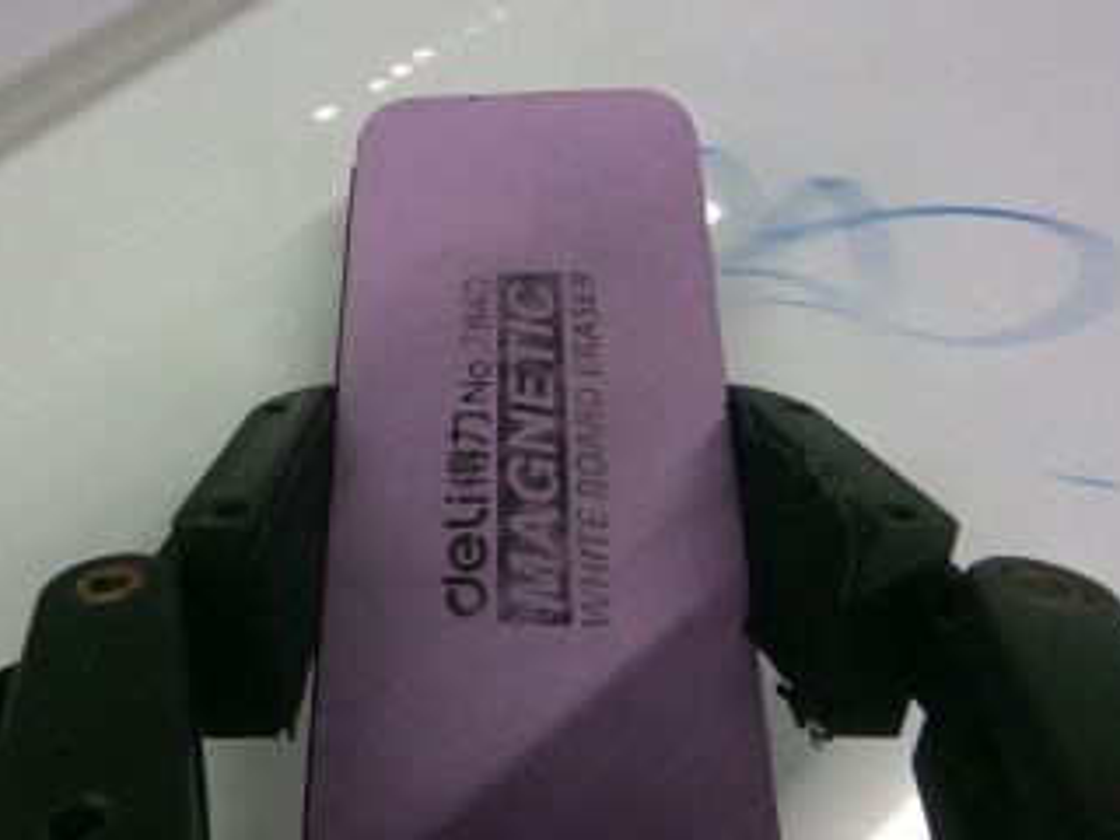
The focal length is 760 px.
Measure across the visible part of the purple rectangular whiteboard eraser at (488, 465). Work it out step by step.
Real size ≈ 4.4 cm
Opposite edges: (337, 465), (729, 465)
Size in pixels = 729 − 337 = 392 px
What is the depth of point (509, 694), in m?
0.08
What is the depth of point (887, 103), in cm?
14.4
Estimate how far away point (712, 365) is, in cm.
8.9
